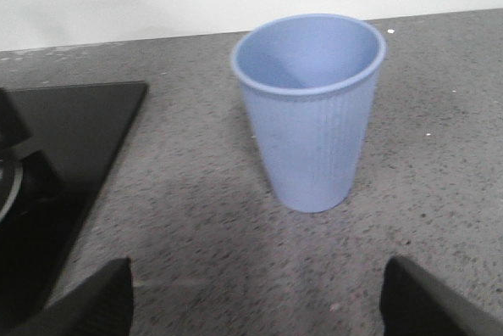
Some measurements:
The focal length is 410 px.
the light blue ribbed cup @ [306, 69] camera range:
26.2 cm
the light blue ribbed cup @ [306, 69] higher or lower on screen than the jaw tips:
higher
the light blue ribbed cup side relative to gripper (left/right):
right
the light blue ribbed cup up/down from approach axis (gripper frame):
4.1 cm up
